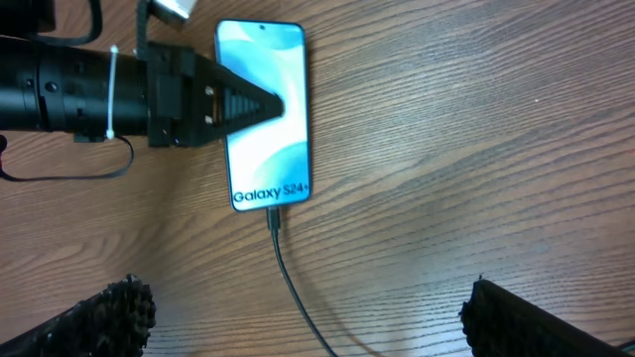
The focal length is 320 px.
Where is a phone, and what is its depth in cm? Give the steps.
Pixel: (261, 48)
Edge pixels: (258, 21), (275, 205)
Size in pixels = √((275 − 258)² + (205 − 21)²) = 185 px
Real size ≈ 15.6 cm
Distance from the camera = focal length × real size / size in pixels = 320 × 15.6 / 185 = 27.0 cm
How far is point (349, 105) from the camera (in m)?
0.300
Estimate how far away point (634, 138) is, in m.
0.240
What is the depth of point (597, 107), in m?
0.244
